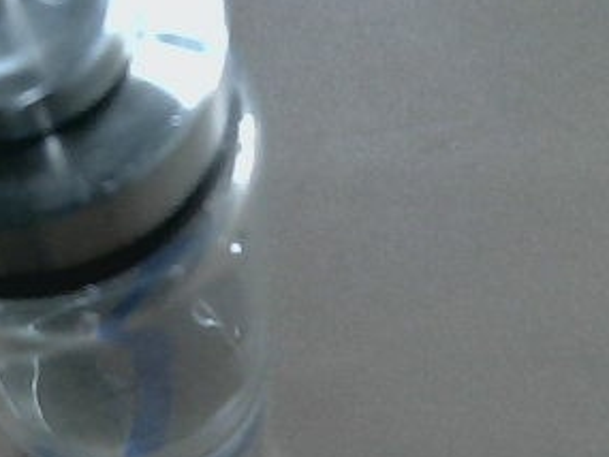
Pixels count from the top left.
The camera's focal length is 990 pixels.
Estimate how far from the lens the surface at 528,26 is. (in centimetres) 31.7 cm
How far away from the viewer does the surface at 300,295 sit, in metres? 0.276 m
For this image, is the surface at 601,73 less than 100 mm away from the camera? No
